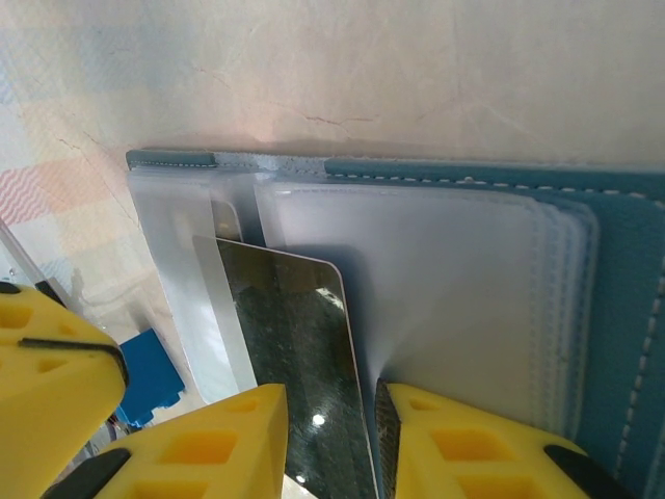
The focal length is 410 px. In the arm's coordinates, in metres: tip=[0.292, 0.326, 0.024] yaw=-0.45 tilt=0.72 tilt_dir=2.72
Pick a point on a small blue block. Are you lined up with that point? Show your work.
Small blue block: pixel (150, 374)
Spot straight below the gripper: (340, 399)
Offset right in the picture ≈ -0.136 m
Offset up in the picture ≈ -0.082 m (as if seen from straight overhead; perspective puts the point's pixel above the landing spot)
Picture right, in the arm's axes = (cos(yaw), sin(yaw)) = (cos(-0.45), sin(-0.45)) = (0.900, -0.435)
Picture up, in the arm's axes = (-sin(yaw), cos(yaw)) = (0.435, 0.900)
Move = offset right * picture right + offset up * picture up = -0.136 * (0.900, -0.435) + (-0.082) * (0.435, 0.900) = (-0.158, -0.015) m
Goal = tip + move = (0.292, 0.326) + (-0.158, -0.015) = (0.134, 0.311) m
Length of the move = sqrt((-0.158)^2 + (-0.015)^2) = 0.159 m
Lined up (within 0.02 m)? 0.159 >= 0.02, so no
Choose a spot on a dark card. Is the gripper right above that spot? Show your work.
Dark card: pixel (297, 333)
Spot straight below the gripper: (340, 399)
Offset right in the picture ≈ -0.012 m
Offset up in the picture ≈ 0.014 m
Picture right, in the arm's axes = (cos(yaw), sin(yaw)) = (cos(-0.45), sin(-0.45)) = (0.900, -0.435)
Picture up, in the arm's axes = (-sin(yaw), cos(yaw)) = (0.435, 0.900)
Move = offset right * picture right + offset up * picture up = -0.012 * (0.900, -0.435) + 0.014 * (0.435, 0.900) = (-0.005, 0.018) m
Goal = tip + move = (0.292, 0.326) + (-0.005, 0.018) = (0.287, 0.344) m
Length of the move = sqrt((-0.005)^2 + 0.018^2) = 0.019 m
Lined up (within 0.02 m)? 0.019 < 0.02, so yes
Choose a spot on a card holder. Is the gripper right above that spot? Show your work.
Card holder: pixel (617, 313)
Spot straight below the gripper: (340, 399)
Offset right in the picture ≈ 0.043 m
Offset up in the picture ≈ 0.040 m
Picture right, in the arm's axes = (cos(yaw), sin(yaw)) = (cos(-0.45), sin(-0.45)) = (0.900, -0.435)
Picture up, in the arm's axes = (-sin(yaw), cos(yaw)) = (0.435, 0.900)
Move = offset right * picture right + offset up * picture up = 0.043 * (0.900, -0.435) + 0.040 * (0.435, 0.900) = (0.056, 0.017) m
Goal = tip + move = (0.292, 0.326) + (0.056, 0.017) = (0.348, 0.343) m
Length of the move = sqrt(0.056^2 + 0.017^2) = 0.059 m
Lined up (within 0.02 m)? 0.059 >= 0.02, so no
